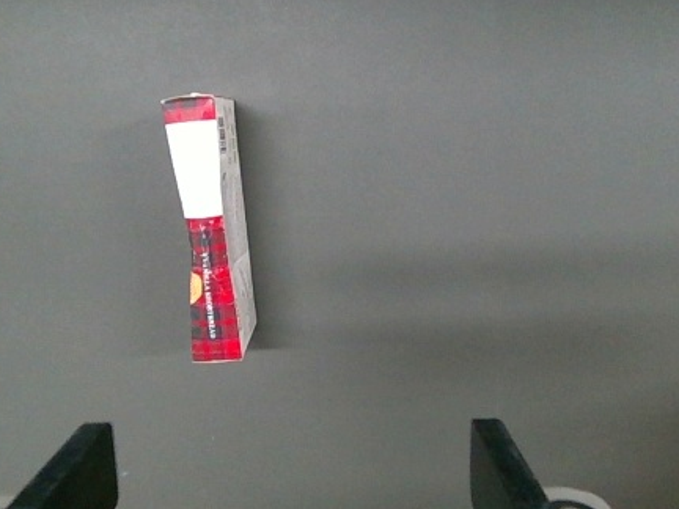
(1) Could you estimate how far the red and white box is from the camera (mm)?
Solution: Approximately 436 millimetres
